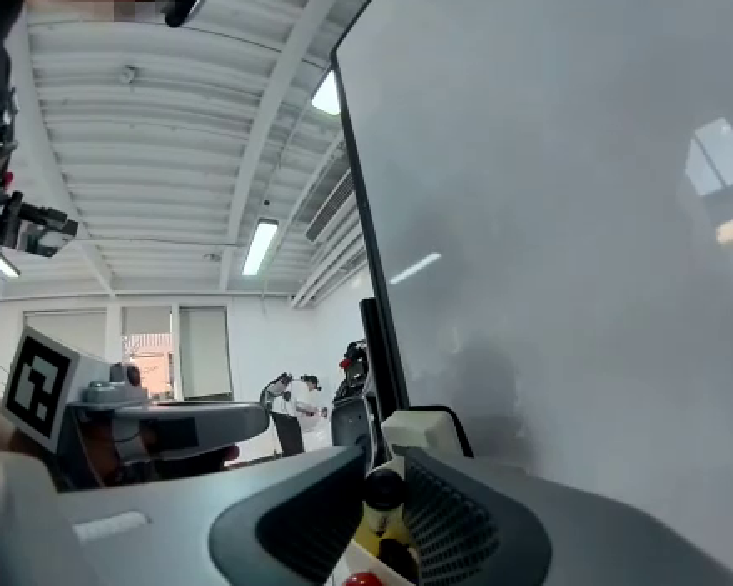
Pixel 313,206 is how far from the camera?
1. 252cm
2. 790cm
3. 539cm
4. 368cm
Answer: 1. 252cm
Is pixel 219,389 less than 710cm from the camera?
1. Yes
2. No
Answer: 1. Yes
Tell me how much more distant pixel 246,236 is than pixel 506,252.
1. 133cm
2. 992cm
3. 507cm
4. 259cm
Answer: 4. 259cm
Judge whether pixel 520,234 lies more than 7cm away from the camera.
1. Yes
2. No
Answer: 1. Yes
Range to pixel 511,314?
1. 16cm
2. 9cm
Answer: 1. 16cm
From the camera, how far is pixel 339,172?
1. 115cm
2. 214cm
3. 62cm
4. 397cm
Answer: 2. 214cm
